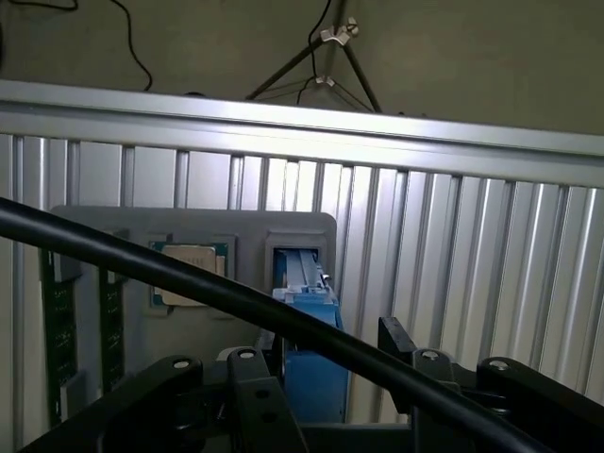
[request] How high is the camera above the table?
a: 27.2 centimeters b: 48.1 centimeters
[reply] a: 27.2 centimeters
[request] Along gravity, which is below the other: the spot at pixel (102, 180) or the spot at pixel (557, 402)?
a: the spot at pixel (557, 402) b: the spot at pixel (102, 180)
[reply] b: the spot at pixel (102, 180)
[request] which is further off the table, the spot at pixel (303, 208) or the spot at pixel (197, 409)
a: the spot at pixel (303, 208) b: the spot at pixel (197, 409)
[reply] b: the spot at pixel (197, 409)
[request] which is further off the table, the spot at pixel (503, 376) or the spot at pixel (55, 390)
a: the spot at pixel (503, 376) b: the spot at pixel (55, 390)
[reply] a: the spot at pixel (503, 376)
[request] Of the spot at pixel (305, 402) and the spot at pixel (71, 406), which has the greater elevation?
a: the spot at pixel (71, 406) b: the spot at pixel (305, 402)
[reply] b: the spot at pixel (305, 402)
